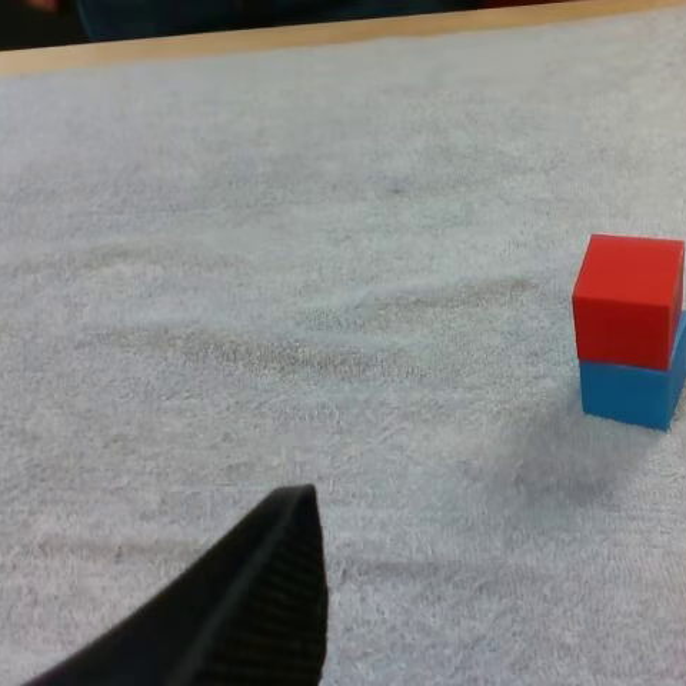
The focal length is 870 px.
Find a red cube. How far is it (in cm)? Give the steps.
Position in the image: (628, 296)
Opposite edges: (621, 363), (633, 238)
Size in the image = sqrt((633 - 621)**2 + (363 - 238)**2) = 126 px
True size ~ 5.3 cm
Distance from the camera = focal length * true size / size in the image = 870 * 5.3 / 126 = 36.6 cm
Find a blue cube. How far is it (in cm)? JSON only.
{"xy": [640, 396], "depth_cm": 38.3}
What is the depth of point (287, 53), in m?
0.69
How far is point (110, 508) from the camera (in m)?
0.41
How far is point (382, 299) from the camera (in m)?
0.48
